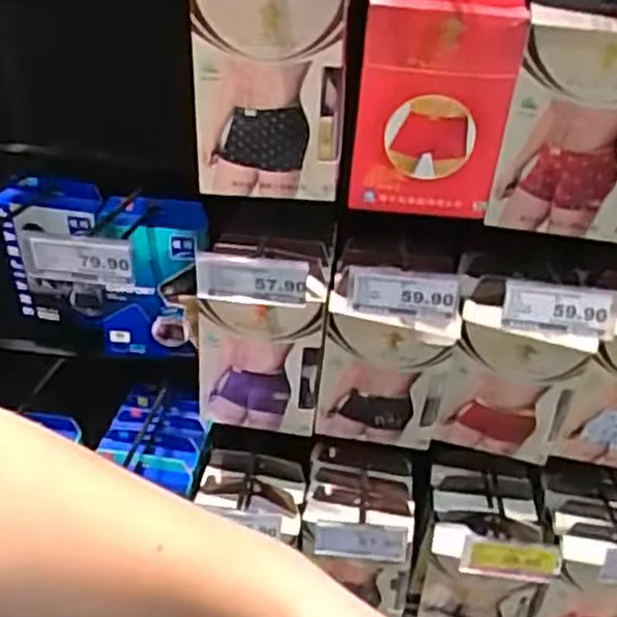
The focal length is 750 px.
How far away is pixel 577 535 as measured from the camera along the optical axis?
2.832ft

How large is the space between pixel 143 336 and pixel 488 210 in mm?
460

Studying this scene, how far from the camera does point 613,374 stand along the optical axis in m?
0.759

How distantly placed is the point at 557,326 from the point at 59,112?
2.148 ft

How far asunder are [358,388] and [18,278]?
474 millimetres

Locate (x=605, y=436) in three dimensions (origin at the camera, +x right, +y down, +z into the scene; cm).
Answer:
(32.0, 13.8, 80.8)

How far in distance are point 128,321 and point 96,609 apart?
626mm

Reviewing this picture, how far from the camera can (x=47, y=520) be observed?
0.315 m

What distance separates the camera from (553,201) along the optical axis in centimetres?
68.2

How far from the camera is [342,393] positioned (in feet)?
2.633

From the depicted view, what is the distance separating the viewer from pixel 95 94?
0.916 meters

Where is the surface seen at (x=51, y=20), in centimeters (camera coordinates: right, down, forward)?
(-27.4, -30.7, 80.3)

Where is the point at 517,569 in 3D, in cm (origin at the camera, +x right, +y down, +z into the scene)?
(22.0, 27.6, 79.2)

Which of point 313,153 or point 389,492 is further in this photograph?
point 389,492

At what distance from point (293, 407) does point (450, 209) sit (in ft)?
0.907

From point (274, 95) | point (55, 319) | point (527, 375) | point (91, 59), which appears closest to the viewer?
point (274, 95)

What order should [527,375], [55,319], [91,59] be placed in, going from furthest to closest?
[55,319] → [91,59] → [527,375]

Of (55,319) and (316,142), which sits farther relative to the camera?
(55,319)

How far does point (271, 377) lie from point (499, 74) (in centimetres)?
38.2

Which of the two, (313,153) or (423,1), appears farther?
(313,153)

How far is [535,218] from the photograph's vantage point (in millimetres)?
698

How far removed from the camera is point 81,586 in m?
0.318

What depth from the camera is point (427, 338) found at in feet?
2.373
